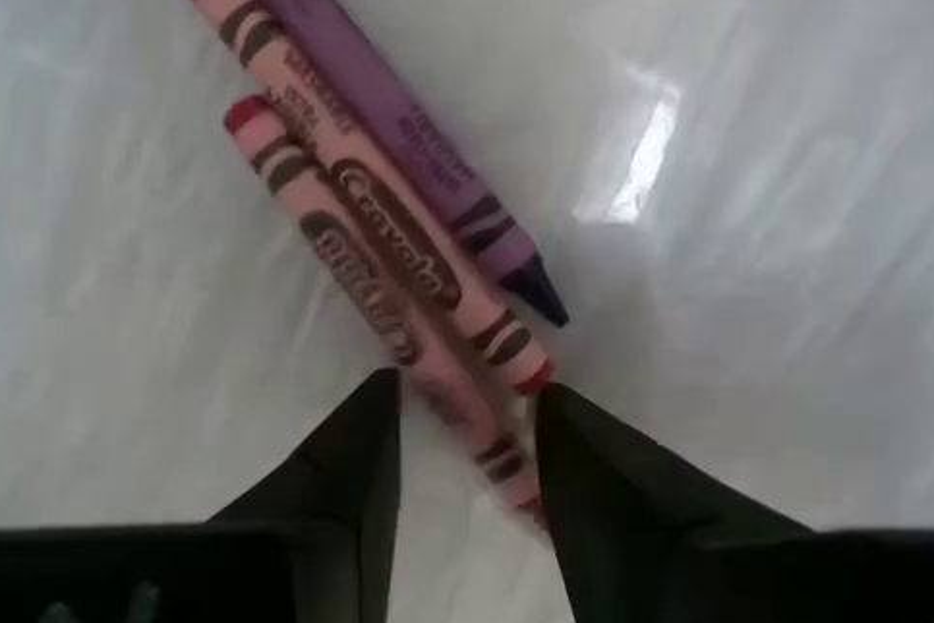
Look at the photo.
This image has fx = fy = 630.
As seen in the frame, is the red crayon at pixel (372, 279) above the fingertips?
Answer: Yes.
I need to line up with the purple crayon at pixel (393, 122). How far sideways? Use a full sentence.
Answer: Centering the tool tip on the purple crayon at pixel (393, 122) calls for a sideways translation of 13 mm left.
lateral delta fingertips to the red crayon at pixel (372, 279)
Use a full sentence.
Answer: Laterally, the red crayon at pixel (372, 279) lies away from the gripper tips by 17 mm left.
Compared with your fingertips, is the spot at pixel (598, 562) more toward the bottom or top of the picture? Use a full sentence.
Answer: The spot at pixel (598, 562) is closer to the bottom edge than the fingertips.
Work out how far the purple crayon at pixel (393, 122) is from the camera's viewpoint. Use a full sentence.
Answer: The camera depth at the purple crayon at pixel (393, 122) is 97 mm.
